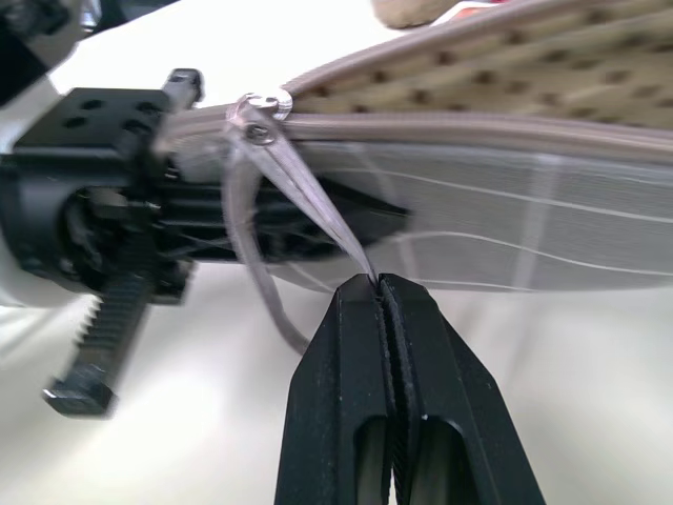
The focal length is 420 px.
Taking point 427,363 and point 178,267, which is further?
point 178,267

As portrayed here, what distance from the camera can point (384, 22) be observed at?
0.424 m

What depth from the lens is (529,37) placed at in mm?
85

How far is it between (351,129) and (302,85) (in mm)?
15

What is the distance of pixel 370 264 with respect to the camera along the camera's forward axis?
3.82 inches

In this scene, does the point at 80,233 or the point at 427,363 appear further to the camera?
the point at 80,233

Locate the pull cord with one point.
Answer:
(317, 216)

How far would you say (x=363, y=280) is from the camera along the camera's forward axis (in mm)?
90

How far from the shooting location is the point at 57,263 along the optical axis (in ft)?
0.363

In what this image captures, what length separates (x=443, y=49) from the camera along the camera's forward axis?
0.087 m

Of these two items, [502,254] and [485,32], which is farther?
[502,254]

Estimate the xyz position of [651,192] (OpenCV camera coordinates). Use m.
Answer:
(0.076, -0.014, 0.098)

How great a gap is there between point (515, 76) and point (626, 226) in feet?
0.174

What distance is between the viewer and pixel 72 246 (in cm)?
11.0

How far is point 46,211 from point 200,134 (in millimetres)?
44

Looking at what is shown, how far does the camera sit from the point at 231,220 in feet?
0.347

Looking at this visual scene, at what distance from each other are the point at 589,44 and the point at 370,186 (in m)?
0.057

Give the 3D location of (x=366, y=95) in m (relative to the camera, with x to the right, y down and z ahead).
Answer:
(0.008, -0.035, 0.093)
